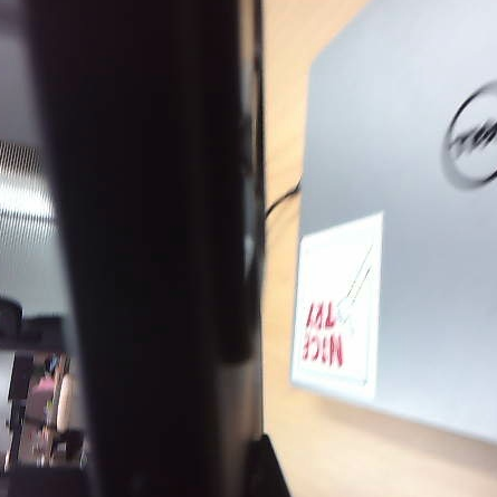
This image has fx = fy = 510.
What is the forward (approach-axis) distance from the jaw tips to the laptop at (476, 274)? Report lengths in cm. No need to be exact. 10cm ahead.
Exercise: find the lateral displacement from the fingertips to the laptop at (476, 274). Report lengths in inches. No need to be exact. My estimate is 3in right.
